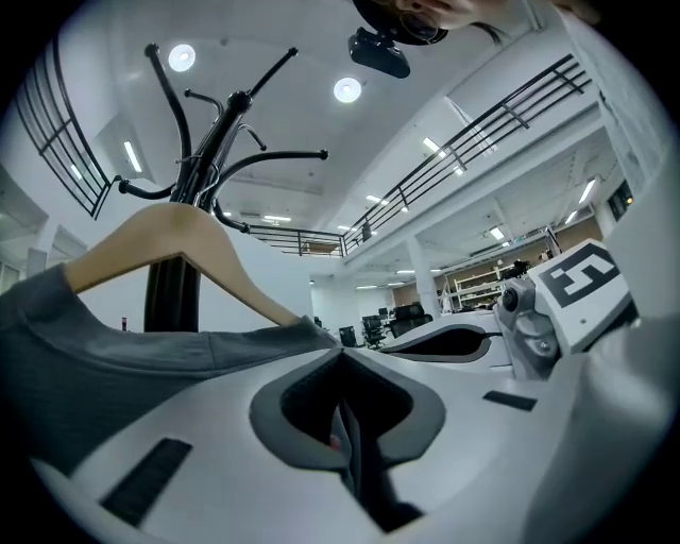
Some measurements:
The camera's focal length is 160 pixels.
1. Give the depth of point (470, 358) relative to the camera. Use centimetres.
8.5 centimetres.
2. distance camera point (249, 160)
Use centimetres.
20.5 centimetres.
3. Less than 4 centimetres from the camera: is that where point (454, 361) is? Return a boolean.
False
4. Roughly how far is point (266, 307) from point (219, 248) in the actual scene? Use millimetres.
71 millimetres.
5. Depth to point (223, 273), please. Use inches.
4.7 inches.
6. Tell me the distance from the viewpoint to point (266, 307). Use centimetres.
14.9 centimetres.
